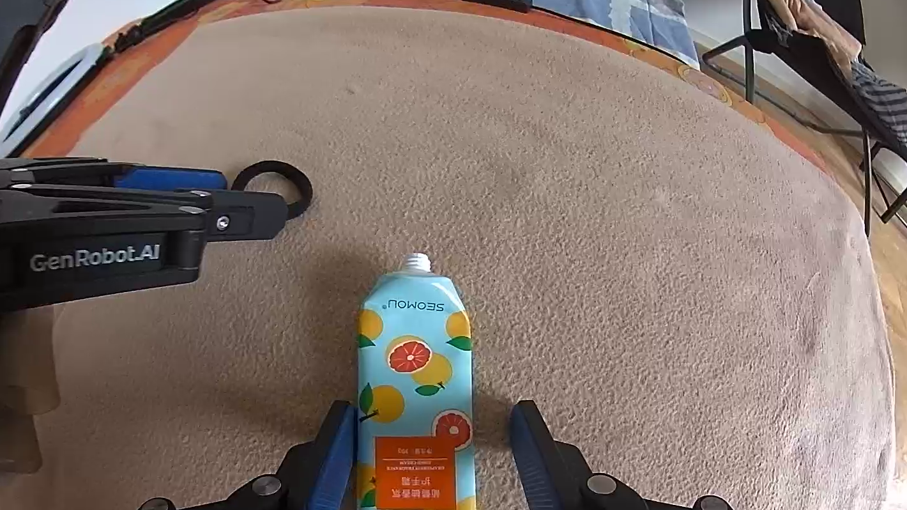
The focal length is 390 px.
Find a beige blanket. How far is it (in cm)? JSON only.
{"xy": [663, 277], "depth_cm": 14.4}
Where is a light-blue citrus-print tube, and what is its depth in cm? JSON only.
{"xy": [415, 438], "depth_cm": 10.7}
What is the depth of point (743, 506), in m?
0.101
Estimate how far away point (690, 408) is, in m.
0.120
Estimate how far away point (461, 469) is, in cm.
10.5
